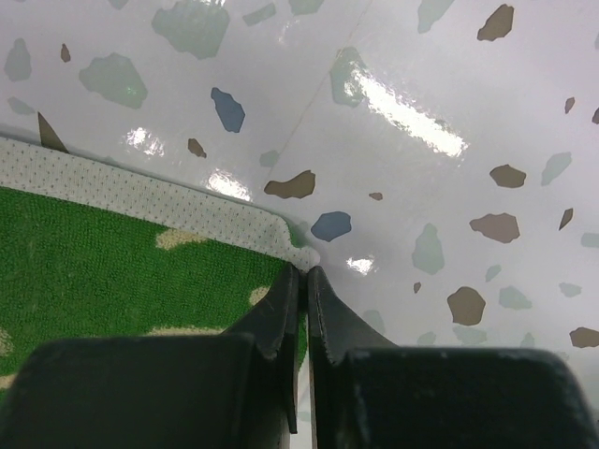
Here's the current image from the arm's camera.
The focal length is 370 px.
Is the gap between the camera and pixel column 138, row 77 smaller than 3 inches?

No

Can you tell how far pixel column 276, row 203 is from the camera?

5.5 inches

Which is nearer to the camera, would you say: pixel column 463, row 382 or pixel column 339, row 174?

Pixel column 463, row 382

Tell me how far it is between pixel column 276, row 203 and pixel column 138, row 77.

2.5 inches

